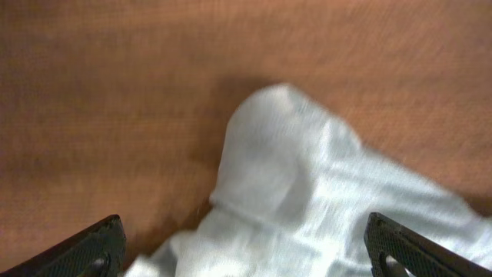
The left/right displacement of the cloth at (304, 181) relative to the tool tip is 31 mm right.
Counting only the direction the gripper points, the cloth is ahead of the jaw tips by 35 mm.
